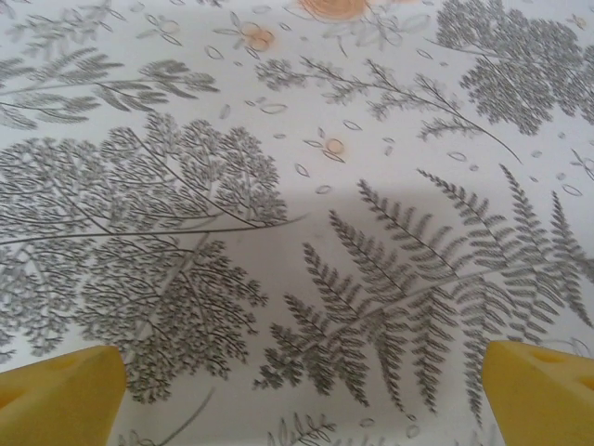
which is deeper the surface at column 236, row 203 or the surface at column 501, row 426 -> The farther one is the surface at column 236, row 203.
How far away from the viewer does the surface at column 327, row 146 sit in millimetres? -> Somewhere near 158mm.
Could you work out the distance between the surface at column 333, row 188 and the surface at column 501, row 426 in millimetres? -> 98mm
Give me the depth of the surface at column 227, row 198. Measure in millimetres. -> 143mm.
